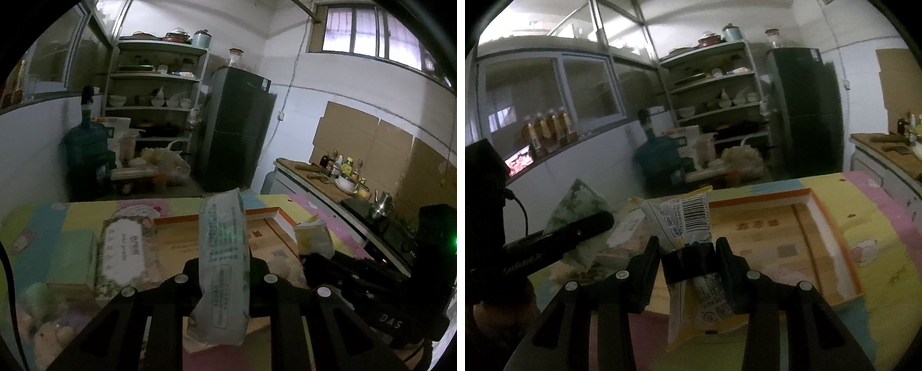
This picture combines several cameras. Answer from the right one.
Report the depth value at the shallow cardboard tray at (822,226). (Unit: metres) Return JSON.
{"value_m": 0.220}
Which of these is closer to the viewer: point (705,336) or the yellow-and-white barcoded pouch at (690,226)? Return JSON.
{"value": "yellow-and-white barcoded pouch at (690,226)"}
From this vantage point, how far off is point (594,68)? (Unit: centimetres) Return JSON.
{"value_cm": 82.5}
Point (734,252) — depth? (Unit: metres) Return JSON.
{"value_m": 0.254}
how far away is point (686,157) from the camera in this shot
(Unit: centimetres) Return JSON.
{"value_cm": 133.0}
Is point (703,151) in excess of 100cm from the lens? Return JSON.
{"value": true}
